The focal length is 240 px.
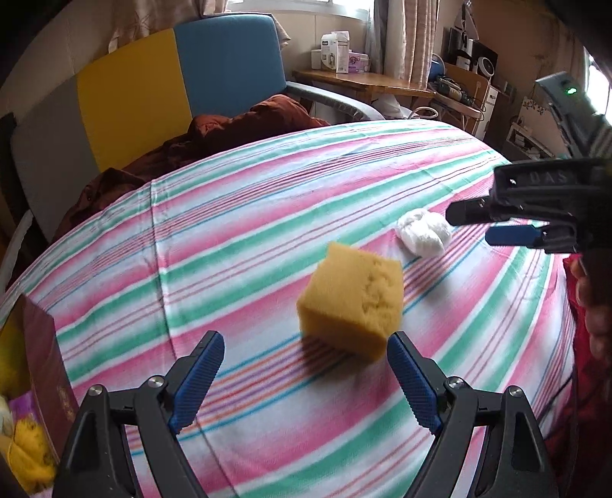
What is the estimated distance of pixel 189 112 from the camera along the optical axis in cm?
59.5

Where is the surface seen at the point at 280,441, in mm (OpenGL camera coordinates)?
(-15, -104, -112)

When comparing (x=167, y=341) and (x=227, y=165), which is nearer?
(x=167, y=341)

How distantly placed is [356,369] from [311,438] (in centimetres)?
5.4

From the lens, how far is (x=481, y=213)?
4.60 inches

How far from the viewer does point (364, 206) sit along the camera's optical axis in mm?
241

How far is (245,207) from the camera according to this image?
237 mm

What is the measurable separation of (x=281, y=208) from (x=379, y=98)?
96.0 cm

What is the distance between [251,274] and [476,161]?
0.479 meters

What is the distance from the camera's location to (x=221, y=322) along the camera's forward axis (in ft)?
0.527

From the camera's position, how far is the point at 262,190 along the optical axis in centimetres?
25.6

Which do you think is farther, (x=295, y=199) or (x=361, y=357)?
(x=295, y=199)

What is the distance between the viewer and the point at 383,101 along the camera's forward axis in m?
0.797

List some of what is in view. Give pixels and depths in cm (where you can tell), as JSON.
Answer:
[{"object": "yellow sponge", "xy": [350, 303], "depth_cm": 13.2}, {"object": "dark red box", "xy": [46, 375]}, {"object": "striped cloth", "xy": [268, 215], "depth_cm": 23.0}]

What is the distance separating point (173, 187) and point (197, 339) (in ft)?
0.718

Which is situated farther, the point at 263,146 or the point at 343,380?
the point at 263,146

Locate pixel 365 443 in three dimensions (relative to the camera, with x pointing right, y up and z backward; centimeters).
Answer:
(3.7, -10.7, -11.1)

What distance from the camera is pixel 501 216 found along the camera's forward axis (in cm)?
10.3
